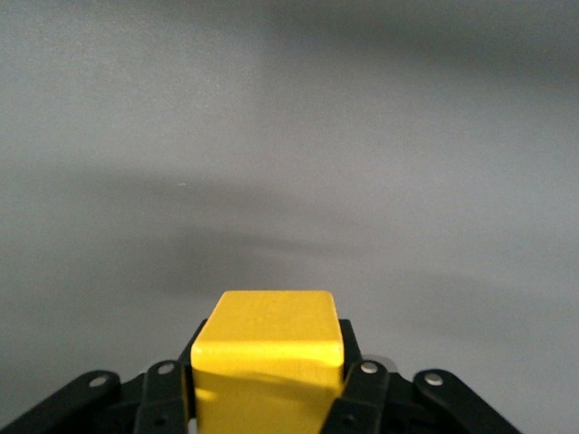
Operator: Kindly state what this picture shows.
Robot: The picture shows a yellow block between two black gripper fingers against a plain grey surface.
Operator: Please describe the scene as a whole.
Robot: A yellow block with rounded edges sits between the black fingers of a gripper at the bottom of the view. Behind it is a plain grey surface marked by soft shadows. No other separate objects are evident.
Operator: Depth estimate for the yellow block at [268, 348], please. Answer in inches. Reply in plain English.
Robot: Somewhere near 4.3 inches.
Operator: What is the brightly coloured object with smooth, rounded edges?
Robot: It is a yellow block positioned between the black gripper fingers.
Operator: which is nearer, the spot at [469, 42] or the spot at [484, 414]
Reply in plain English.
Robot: The nearer one is the spot at [484, 414].
